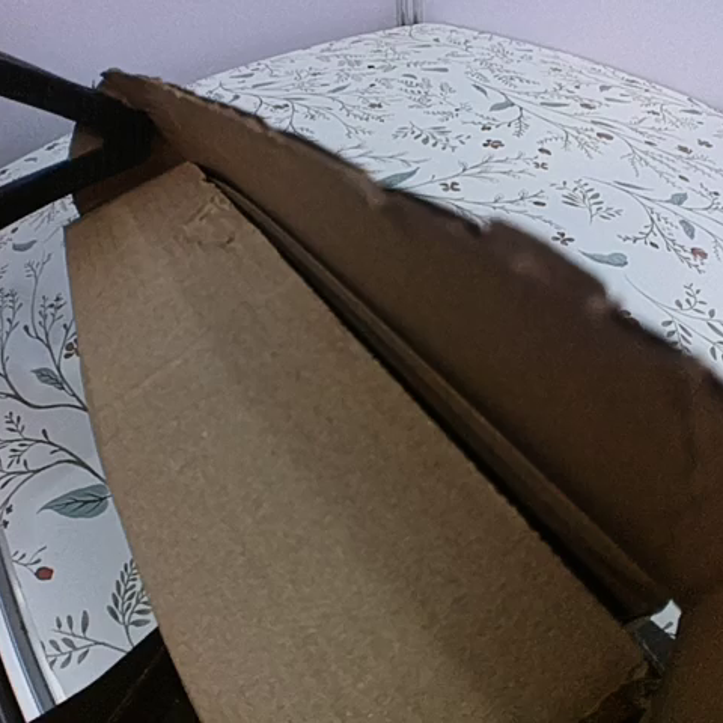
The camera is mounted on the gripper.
Prompt: How big is the gap between the gripper tips and the cardboard near (186, 300)? (in centimeters)
Response: Measured at the fingertips, my distance to the cardboard near (186, 300) is 7.8 cm.

